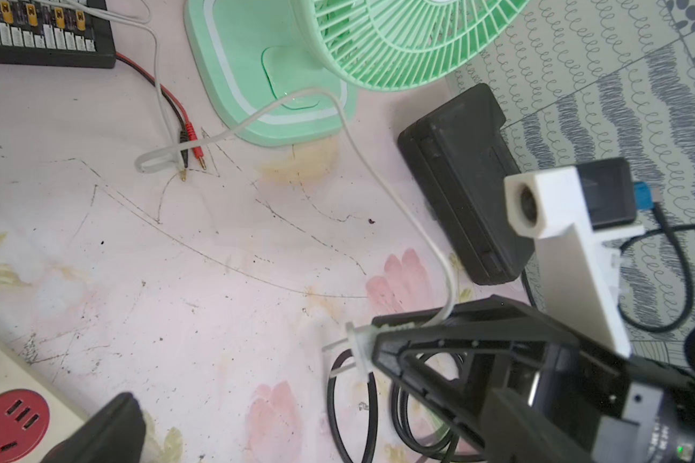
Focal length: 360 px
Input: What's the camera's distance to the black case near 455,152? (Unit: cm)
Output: I'd estimate 46.7 cm.
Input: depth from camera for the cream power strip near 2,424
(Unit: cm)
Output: Depth: 21.3 cm.
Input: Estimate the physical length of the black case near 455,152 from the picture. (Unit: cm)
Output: 23.0 cm or so.
